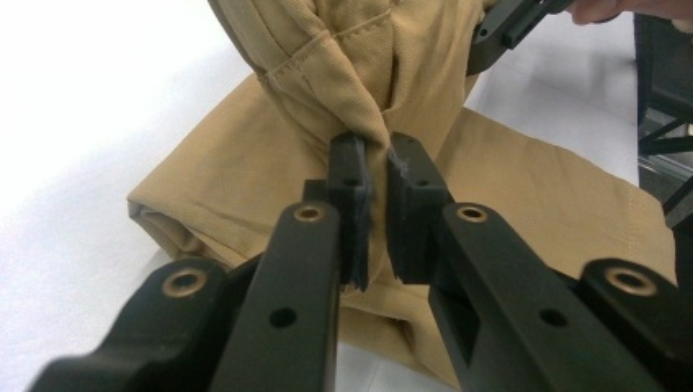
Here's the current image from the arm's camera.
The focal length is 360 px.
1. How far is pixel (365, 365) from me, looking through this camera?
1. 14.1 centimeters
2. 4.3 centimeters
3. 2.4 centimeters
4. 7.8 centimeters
1. 14.1 centimeters
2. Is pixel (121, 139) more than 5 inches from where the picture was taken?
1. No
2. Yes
2. Yes
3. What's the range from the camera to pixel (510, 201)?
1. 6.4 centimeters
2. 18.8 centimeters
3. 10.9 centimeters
2. 18.8 centimeters
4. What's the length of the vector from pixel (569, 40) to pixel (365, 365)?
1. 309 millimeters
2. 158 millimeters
1. 309 millimeters
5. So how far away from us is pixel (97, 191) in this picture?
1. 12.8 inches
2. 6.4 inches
2. 6.4 inches
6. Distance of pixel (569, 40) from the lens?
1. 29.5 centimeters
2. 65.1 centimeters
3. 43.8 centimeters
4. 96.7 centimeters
1. 29.5 centimeters
